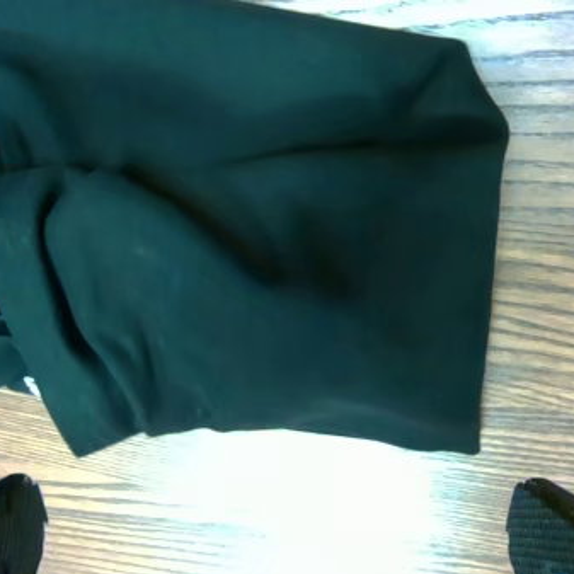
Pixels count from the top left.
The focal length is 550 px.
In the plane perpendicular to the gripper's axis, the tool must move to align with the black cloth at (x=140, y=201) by 5.2 cm left and 1.9 cm up.
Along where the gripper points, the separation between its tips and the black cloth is 13.7 cm.
